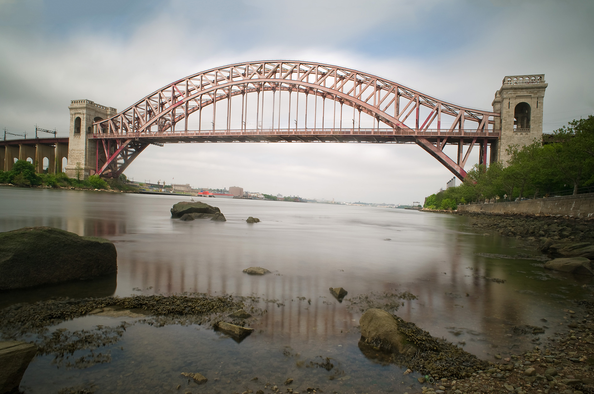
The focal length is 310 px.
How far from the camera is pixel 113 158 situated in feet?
207

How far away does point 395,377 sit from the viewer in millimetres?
2955

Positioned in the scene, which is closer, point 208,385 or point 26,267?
point 208,385

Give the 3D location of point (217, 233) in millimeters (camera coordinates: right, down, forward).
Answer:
(-3575, 1647, 13888)

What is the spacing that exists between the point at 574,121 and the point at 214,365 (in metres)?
29.4

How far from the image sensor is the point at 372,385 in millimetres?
2835

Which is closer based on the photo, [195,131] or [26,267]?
[26,267]

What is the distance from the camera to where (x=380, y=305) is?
5018 mm

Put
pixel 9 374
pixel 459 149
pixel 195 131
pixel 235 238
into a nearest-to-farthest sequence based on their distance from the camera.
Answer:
1. pixel 9 374
2. pixel 235 238
3. pixel 459 149
4. pixel 195 131

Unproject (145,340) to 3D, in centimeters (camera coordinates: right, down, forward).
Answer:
(-167, 158, 342)

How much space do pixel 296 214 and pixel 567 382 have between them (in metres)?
35.2

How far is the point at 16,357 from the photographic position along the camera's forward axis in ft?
8.32

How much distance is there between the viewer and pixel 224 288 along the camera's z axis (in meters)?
5.56

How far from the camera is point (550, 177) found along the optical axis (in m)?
29.1

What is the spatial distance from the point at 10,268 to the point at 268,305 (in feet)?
13.1

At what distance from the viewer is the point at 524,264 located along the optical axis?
29.5 ft

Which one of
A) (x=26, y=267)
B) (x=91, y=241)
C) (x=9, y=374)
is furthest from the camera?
(x=91, y=241)

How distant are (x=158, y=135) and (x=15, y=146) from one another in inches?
1953

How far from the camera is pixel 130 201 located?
41489mm

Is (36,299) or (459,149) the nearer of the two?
(36,299)

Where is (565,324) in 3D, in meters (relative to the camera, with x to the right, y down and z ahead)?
(3.86, 1.84, 4.43)

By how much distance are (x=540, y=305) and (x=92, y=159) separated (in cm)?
7755

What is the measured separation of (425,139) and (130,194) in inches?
2565
